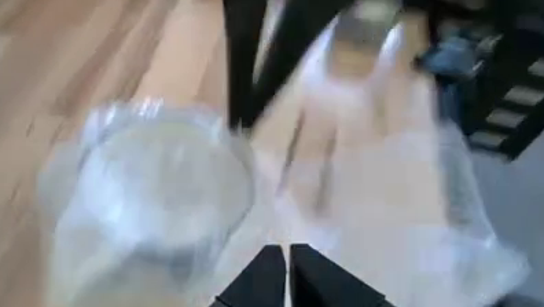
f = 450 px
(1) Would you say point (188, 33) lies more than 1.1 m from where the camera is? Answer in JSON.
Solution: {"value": false}
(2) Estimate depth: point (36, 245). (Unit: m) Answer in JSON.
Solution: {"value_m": 0.29}
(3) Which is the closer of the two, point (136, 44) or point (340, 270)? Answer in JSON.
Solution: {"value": "point (340, 270)"}
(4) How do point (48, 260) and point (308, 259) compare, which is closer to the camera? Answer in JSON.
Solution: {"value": "point (308, 259)"}
